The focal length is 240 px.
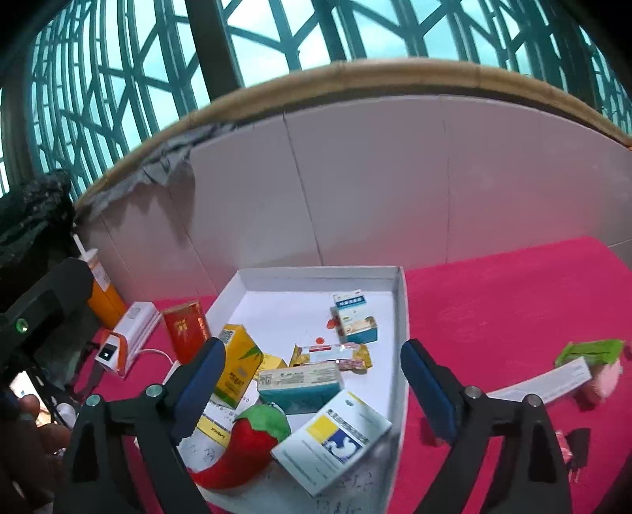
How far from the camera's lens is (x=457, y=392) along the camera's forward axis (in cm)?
6.8

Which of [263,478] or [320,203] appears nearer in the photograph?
[263,478]

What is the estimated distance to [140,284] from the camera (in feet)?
1.386

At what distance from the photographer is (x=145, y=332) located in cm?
34.2

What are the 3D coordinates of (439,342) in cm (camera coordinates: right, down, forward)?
(14.6, 7.9, 24.3)

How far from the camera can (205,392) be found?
83 mm

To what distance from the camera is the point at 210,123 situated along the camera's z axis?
0.896 feet

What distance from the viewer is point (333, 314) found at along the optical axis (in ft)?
1.045

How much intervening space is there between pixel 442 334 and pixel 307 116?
0.995 feet

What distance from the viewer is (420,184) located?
28.3 centimetres

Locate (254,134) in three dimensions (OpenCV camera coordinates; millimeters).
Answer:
(-72, -173, 262)

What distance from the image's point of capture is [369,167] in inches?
10.97

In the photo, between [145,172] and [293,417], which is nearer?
[293,417]

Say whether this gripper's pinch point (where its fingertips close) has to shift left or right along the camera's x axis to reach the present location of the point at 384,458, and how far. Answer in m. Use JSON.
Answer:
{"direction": "right", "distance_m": 0.062}

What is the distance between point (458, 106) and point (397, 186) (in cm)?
14.6

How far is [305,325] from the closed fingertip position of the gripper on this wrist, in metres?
0.188

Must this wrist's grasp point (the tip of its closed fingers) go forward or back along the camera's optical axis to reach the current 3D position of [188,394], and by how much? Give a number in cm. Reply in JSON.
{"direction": "back", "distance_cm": 5.8}

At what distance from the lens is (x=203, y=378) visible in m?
0.084

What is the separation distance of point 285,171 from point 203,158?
4.59 inches

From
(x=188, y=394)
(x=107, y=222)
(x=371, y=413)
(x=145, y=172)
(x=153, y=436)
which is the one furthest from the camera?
(x=107, y=222)

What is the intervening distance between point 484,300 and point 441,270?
0.087 metres

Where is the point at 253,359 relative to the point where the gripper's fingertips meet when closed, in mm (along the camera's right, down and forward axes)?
(-62, 52, 105)

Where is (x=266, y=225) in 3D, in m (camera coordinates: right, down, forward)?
(-0.065, -0.067, 0.336)

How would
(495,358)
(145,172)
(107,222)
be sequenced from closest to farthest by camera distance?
(495,358)
(145,172)
(107,222)

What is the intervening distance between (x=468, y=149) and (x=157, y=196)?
0.460m

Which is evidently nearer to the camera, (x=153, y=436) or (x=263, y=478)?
(x=153, y=436)

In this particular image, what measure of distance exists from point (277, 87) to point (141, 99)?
47.6 cm
